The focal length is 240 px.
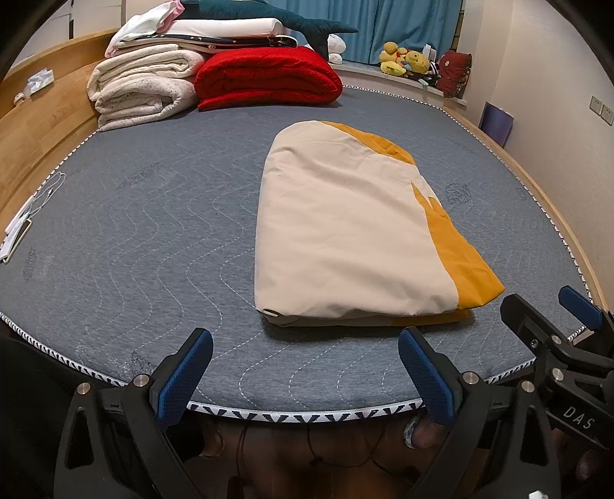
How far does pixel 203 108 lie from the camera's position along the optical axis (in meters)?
0.737

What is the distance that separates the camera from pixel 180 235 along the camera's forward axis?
339mm

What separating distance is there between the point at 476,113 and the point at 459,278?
5.116 ft

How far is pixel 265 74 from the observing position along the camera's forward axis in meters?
0.653

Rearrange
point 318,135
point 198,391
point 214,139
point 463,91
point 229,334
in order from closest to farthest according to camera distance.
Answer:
point 198,391, point 229,334, point 318,135, point 214,139, point 463,91

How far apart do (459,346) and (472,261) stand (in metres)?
0.118

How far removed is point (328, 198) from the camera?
31.8cm

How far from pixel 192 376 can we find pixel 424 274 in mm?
260

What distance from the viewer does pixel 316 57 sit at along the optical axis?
685 millimetres

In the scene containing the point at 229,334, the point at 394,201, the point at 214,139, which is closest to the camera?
the point at 229,334

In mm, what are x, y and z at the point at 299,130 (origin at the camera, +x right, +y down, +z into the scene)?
(-13, -238, 392)

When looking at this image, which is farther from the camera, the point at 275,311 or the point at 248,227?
the point at 248,227

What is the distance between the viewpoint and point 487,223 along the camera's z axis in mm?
434

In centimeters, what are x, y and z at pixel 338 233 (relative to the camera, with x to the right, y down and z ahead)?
(3.9, -3.1, 28.2)

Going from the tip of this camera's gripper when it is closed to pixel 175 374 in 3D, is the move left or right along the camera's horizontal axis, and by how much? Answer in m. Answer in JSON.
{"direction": "left", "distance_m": 0.051}

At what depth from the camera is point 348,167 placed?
1.191 ft

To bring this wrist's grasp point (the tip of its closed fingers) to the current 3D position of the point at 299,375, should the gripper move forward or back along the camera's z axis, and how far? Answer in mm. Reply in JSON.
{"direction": "forward", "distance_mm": 100}

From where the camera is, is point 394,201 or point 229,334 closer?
point 229,334

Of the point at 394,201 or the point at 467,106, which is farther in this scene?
the point at 467,106

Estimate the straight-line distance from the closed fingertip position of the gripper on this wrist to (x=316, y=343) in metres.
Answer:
0.138

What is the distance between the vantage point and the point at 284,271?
24.8 cm

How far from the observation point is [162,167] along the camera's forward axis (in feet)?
1.545

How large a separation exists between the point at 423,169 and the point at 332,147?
12.67 inches

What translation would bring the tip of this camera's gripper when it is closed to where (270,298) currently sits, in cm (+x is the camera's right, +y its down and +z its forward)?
(-3.5, 0.4, 10.4)

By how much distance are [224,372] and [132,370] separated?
11.8cm

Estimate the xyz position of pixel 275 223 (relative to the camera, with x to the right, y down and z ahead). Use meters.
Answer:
(-0.037, -0.044, 0.283)
